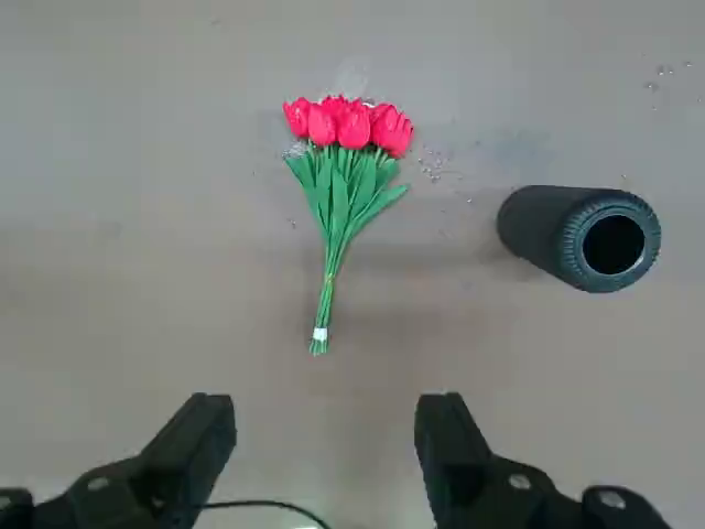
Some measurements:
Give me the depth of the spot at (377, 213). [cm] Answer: 58.0 centimeters
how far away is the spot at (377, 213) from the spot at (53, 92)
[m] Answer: 0.459 meters
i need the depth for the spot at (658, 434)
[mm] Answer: 643 millimeters
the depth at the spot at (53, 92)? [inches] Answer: 22.1 inches
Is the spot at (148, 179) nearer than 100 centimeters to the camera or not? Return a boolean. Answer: true
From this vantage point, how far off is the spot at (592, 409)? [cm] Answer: 63.8 centimeters
